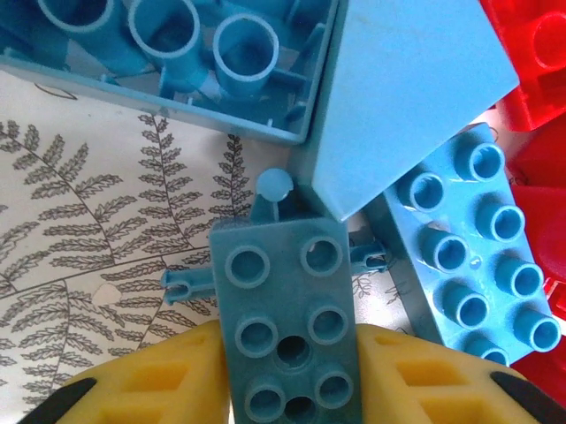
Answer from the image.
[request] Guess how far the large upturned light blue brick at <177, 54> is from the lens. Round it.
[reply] The camera is separated from the large upturned light blue brick at <177, 54> by 7 cm.
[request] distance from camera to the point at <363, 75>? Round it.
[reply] The camera is separated from the point at <363, 75> by 6 cm.
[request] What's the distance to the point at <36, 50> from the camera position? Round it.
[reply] The camera's distance to the point at <36, 50> comes out to 7 cm.
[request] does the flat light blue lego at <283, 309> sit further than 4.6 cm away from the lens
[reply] yes
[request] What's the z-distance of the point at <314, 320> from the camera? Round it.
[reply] From the viewpoint of this photo, the point at <314, 320> is 7 cm away.
